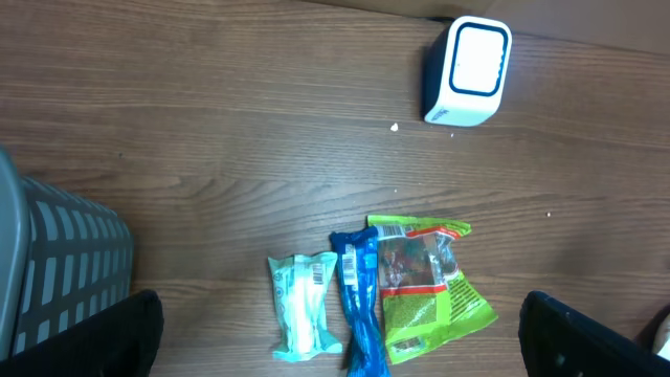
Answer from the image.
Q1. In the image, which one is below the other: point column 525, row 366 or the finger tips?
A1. Point column 525, row 366 appears below the finger tips in the image.

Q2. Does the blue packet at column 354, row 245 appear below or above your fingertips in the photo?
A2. The blue packet at column 354, row 245 appears above the fingertips in the photo.

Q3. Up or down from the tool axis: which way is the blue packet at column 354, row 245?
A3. To aim directly at the blue packet at column 354, row 245, the end effector must shift, in its own frame, down.

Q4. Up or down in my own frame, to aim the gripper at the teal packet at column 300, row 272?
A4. To aim directly at the teal packet at column 300, row 272, the end effector must shift, in its own frame, down.

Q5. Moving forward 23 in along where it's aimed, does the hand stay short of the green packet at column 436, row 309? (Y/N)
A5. N

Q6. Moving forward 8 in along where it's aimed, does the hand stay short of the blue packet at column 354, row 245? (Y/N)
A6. Y

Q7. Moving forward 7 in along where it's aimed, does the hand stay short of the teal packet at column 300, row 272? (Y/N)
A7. Y

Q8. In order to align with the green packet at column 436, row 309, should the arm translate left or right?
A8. My answer: right.

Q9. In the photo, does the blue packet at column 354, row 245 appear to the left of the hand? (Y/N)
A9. N

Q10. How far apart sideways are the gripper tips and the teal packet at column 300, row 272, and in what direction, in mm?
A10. From here, 42 mm left.

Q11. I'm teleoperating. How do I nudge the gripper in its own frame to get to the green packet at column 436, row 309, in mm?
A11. Shift 123 mm right, 245 mm down and 241 mm forward.

